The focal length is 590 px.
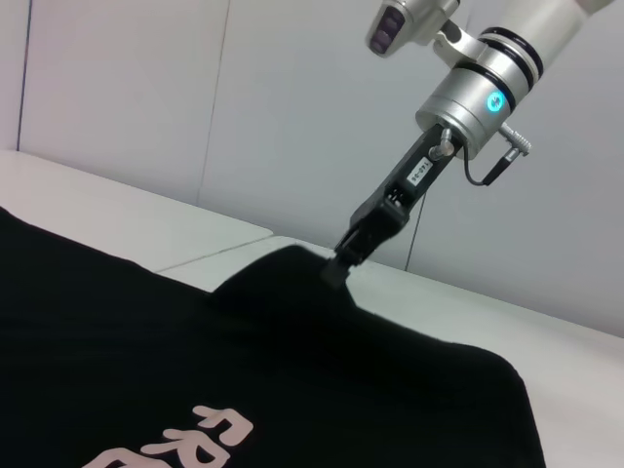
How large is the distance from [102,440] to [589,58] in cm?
69.6

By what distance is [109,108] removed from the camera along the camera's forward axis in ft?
3.223

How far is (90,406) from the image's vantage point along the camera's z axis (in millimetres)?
377

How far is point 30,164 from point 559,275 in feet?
2.724

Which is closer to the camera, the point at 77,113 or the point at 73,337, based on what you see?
the point at 73,337

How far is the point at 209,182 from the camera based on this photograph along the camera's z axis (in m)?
0.946

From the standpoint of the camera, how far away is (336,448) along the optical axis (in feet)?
1.255

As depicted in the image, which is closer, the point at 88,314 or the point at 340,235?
the point at 88,314

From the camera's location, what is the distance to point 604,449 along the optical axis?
45.8 centimetres

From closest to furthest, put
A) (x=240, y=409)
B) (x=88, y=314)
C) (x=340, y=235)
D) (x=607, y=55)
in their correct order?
(x=240, y=409), (x=88, y=314), (x=607, y=55), (x=340, y=235)

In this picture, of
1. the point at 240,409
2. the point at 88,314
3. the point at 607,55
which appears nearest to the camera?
the point at 240,409

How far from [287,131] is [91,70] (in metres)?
0.356

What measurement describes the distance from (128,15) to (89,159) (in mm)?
246

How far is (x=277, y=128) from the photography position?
889 millimetres

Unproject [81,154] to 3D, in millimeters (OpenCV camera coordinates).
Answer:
(-380, -141, 1017)

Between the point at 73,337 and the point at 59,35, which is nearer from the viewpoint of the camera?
the point at 73,337

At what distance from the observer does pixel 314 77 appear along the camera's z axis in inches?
33.71

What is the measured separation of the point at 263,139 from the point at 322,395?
537 mm

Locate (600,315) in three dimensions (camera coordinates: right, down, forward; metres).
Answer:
(0.383, 0.102, 0.779)

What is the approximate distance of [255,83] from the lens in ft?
2.915

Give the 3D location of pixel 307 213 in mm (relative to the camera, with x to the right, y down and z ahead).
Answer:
(3, -37, 897)

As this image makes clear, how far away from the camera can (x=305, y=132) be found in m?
0.875

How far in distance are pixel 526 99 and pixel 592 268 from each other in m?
0.233
